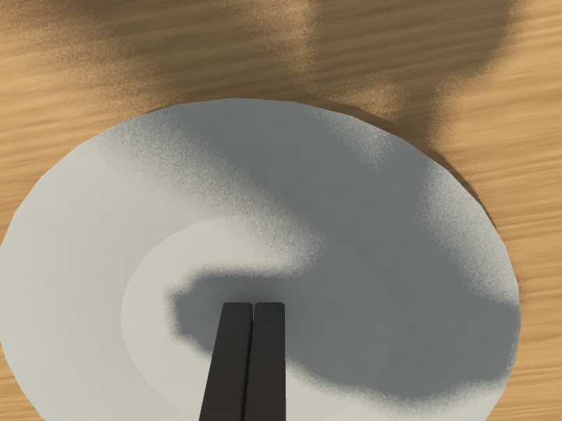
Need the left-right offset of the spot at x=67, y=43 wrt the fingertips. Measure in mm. Looks like 52 millimetres to the left.
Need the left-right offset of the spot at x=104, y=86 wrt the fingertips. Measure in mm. Looks like 43 millimetres to the left.
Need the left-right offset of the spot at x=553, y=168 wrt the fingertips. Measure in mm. Looks like 94 millimetres to the right.
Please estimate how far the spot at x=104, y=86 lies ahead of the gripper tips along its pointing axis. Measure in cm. The spot at x=104, y=86: 1 centimetre.
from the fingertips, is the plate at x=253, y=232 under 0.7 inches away No
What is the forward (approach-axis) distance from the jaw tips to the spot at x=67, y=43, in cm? Something like 1 centimetre.
